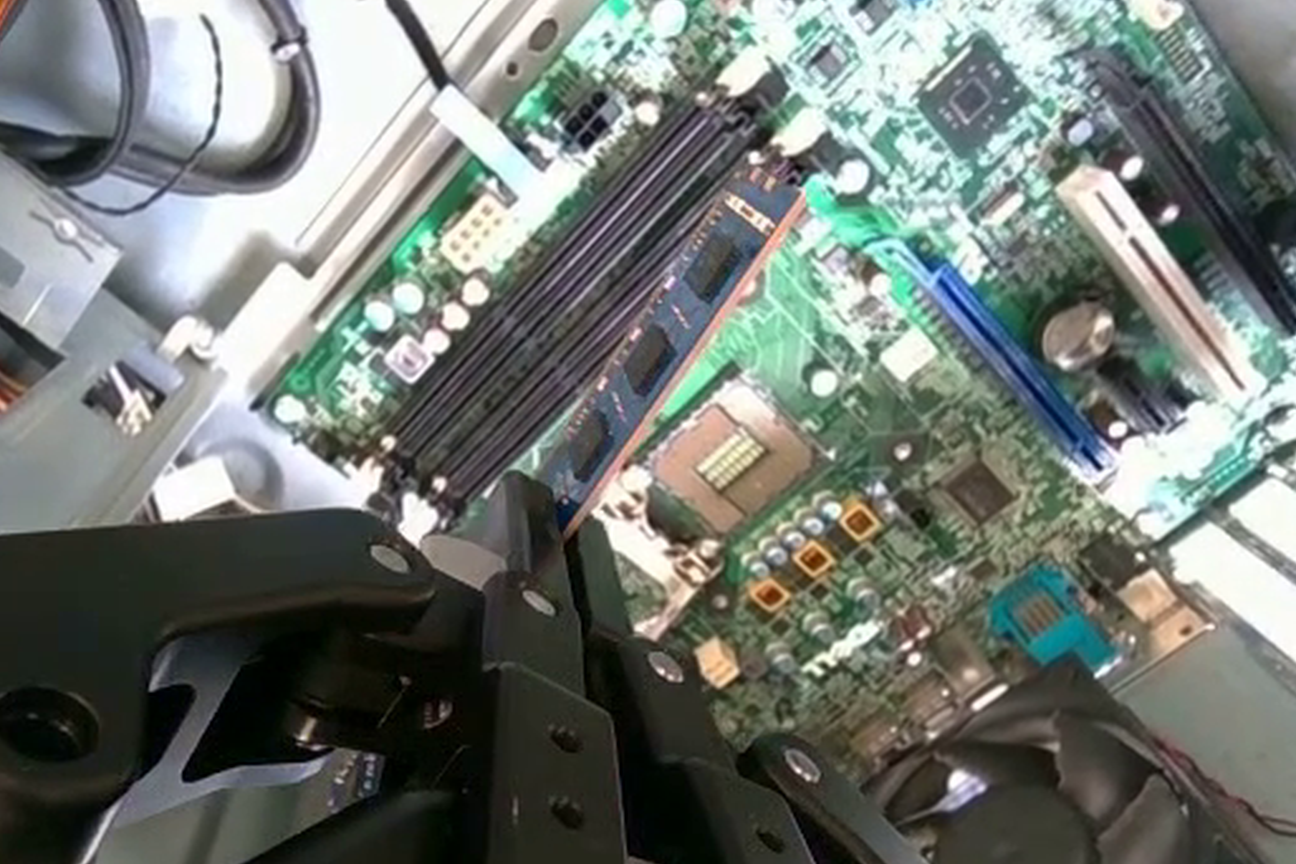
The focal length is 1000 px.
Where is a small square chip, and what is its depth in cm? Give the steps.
Location: (971, 102)
Endpoints: (946, 68), (1002, 129)
Size in pixels = sqrt((1002 - 946)^2 + (129 - 68)^2) = 83 px
True size: about 2.3 cm
Distance = focal length * true size / size in pixels = 1000 * 2.3 / 83 = 27.7 cm
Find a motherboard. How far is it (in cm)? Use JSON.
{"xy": [1016, 344], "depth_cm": 29.1}
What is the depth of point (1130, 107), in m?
0.26
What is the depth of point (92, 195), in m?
0.28
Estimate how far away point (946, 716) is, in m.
0.35
